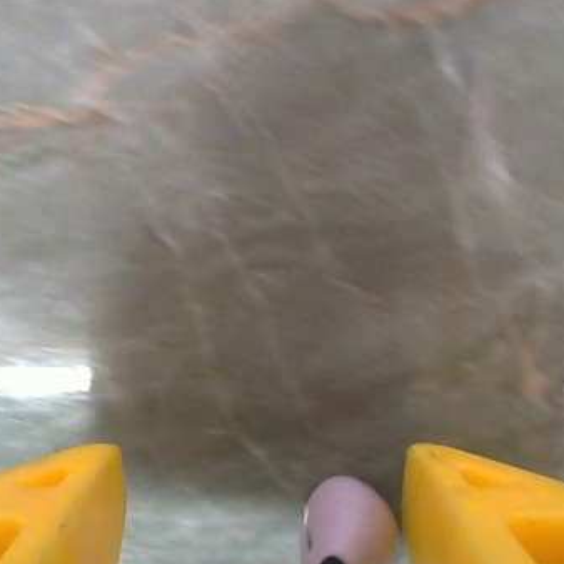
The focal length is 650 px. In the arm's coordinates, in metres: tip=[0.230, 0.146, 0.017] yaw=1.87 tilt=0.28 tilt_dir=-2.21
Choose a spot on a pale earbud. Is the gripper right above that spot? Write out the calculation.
Pale earbud: at (347, 533)
Where the gripper would land: (269, 456)
Offset right in the picture ≈ 0.012 m
Offset up in the picture ≈ -0.007 m
Picture right, in the arm's axes = (cos(yaw), sin(yaw)) = (cos(1.87), sin(1.87)) = (-0.295, 0.956)
Picture up, in the arm's axes = (-sin(yaw), cos(yaw)) = (-0.956, -0.295)
Move = offset right * picture right + offset up * picture up = 0.012 * (-0.295, 0.956) + (-0.007) * (-0.956, -0.295) = (0.003, 0.014) m
Target = tip + move = (0.230, 0.146) + (0.003, 0.014) = (0.233, 0.160) m
Distance to move = sqrt(0.003^2 + 0.014^2) = 0.014 m
Lined up (within 0.02 m)? 0.014 < 0.02, so yes
